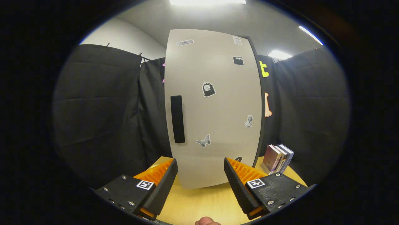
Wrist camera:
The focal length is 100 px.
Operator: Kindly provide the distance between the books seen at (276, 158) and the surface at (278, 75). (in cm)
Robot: 111.9 cm
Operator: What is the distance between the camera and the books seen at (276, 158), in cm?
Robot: 41.1 cm
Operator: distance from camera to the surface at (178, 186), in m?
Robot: 0.497 m
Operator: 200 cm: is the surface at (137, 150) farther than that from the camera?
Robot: Nope
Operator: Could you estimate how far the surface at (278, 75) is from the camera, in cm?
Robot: 89.4 cm
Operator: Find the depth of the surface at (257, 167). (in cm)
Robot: 59.6 cm
